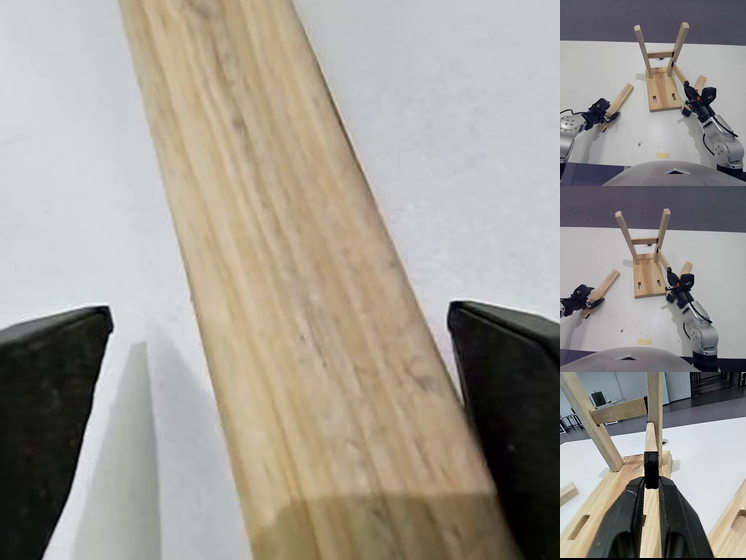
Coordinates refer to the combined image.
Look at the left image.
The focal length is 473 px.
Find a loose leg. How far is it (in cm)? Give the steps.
Pixel: (284, 273)
Edge pixels: (201, 340), (399, 259)
Size in the image = √((399 - 201)² + (340 - 259)²) = 214 px
Real size ≈ 4.0 cm
Depth = focal length × real size / size in the image = 473 × 4.0 / 214 = 8.8 cm
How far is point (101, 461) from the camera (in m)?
0.102
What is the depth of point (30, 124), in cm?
13.3
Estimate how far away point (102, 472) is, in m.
0.102
